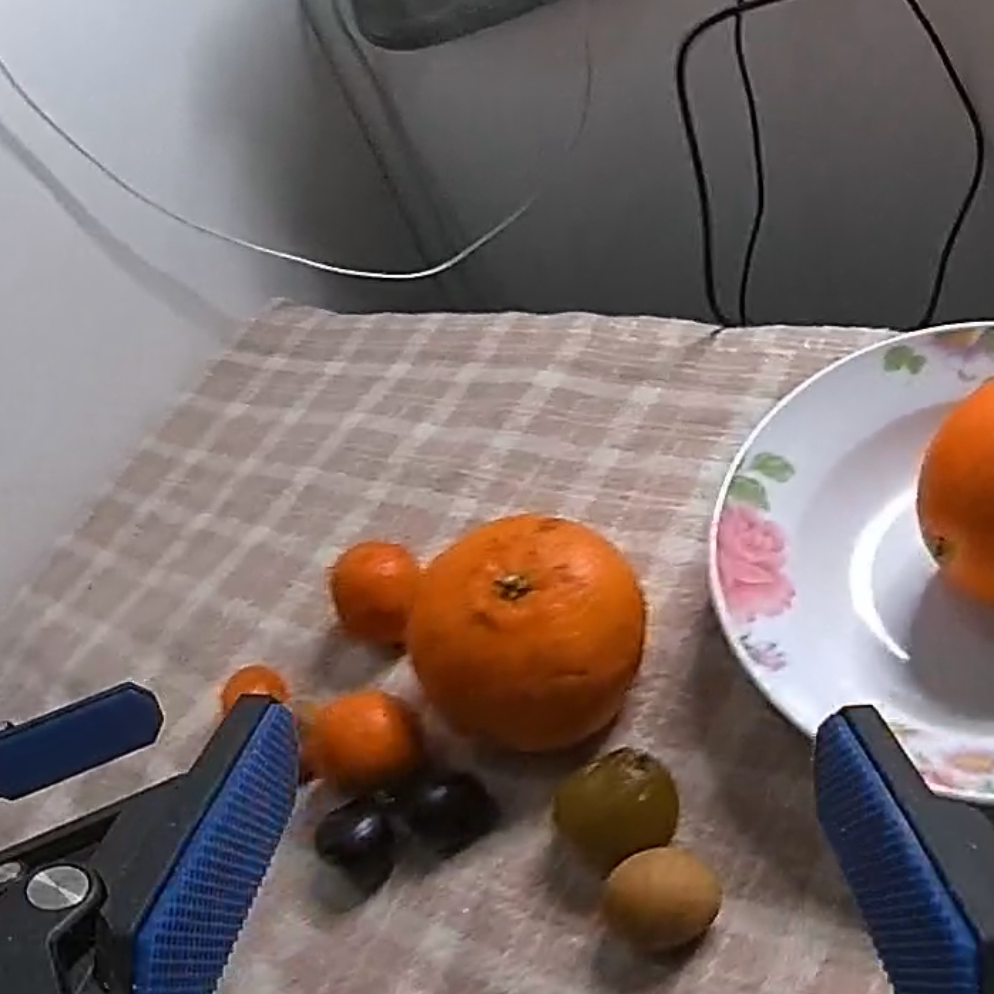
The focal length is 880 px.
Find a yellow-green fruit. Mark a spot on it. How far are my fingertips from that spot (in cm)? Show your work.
Where the fingertips would meet: pixel (557, 729), depth ≈ 12.9 cm
Yellow-green fruit: pixel (617, 805), depth ≈ 22.0 cm
Forward = object depth − fingertip depth = 22.0 − 12.9 = 9.1 cm
Right of the fingertips ≈ 1.7 cm
Down from the fingertips ≈ 4.7 cm
Distance = √(forward² + right² + down²) = √(9.1² + 1.7² + 4.7²) = 10.4 cm
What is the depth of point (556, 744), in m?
0.248
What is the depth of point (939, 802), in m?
0.089
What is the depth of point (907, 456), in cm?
28.3
